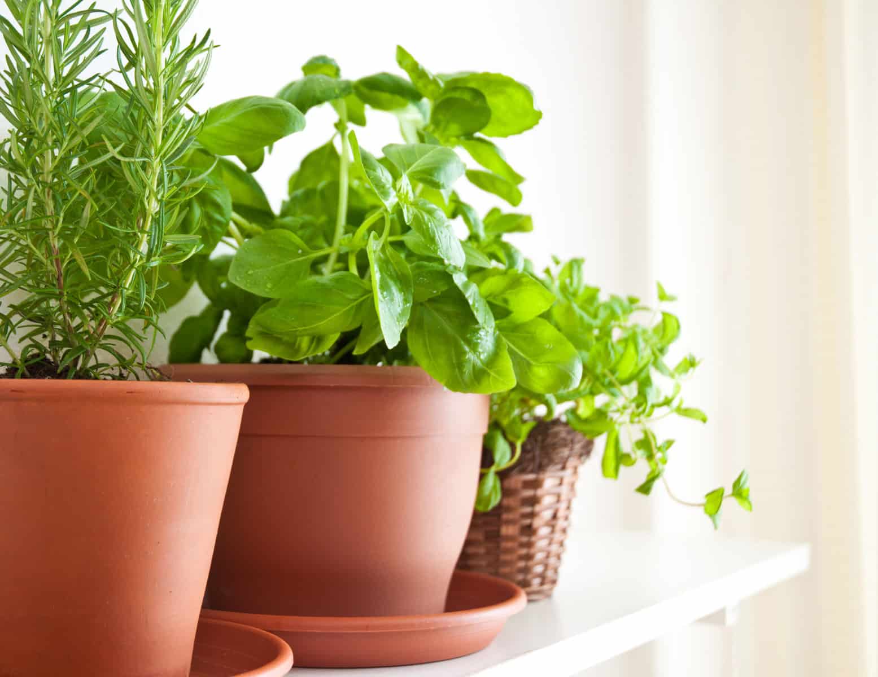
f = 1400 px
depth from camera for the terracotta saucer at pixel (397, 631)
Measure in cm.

Roughly 66.6 cm.

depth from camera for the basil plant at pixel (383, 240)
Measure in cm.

Roughly 65.7 cm.

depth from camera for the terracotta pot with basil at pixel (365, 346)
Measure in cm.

Roughly 67.1 cm.

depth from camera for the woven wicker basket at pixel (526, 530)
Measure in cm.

Roughly 85.8 cm.

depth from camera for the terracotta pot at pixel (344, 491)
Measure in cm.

Roughly 68.0 cm.

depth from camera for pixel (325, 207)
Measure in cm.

Roughly 80.8 cm.

